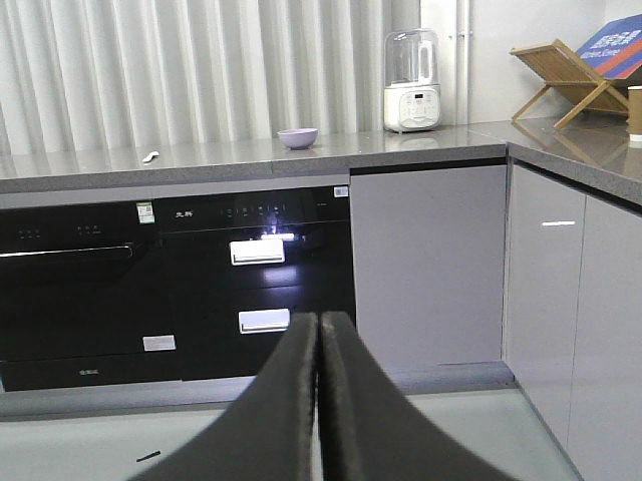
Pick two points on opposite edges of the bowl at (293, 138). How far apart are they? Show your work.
Real size: about 11.3 cm
Opposite edges: (280, 138), (315, 138)
Size in the image = 315 - 280 = 35 px
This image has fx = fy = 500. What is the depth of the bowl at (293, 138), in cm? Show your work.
Distance from the camera = focal length * real size / size in the image = 500 * 11.3 / 35 = 161.4 cm
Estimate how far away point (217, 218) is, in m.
1.490
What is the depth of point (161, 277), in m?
1.541
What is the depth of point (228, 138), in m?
2.053
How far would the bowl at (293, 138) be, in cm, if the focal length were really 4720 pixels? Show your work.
Distance from the camera = focal length * real size / size in the image = 4720 * 11.3 / 35 = 1523.9 cm
